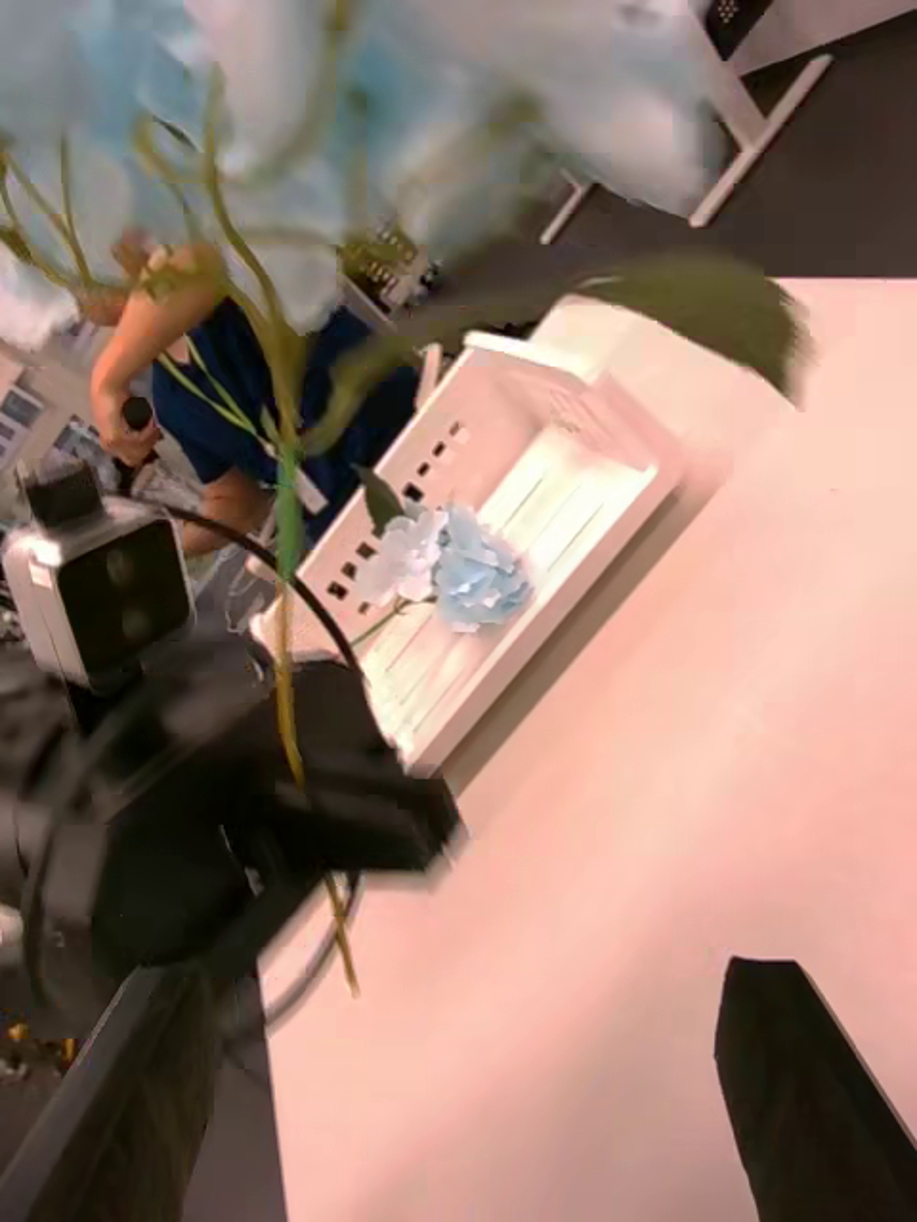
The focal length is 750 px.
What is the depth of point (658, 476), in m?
0.524
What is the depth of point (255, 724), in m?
0.214
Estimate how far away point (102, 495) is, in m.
0.228
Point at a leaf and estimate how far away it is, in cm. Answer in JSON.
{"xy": [383, 503], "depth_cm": 65.0}
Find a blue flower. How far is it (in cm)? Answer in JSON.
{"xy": [472, 579], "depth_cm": 58.5}
